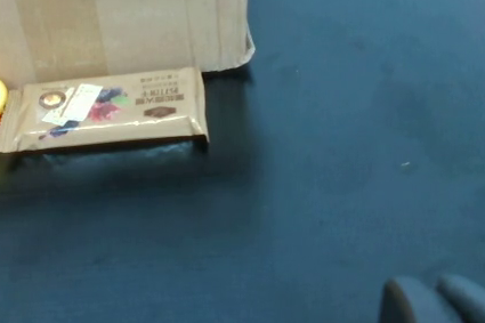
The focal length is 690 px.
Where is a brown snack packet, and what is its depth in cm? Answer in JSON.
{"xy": [160, 104], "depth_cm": 44.7}
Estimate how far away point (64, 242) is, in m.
0.397
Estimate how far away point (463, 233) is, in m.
0.372
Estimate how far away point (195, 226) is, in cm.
39.5
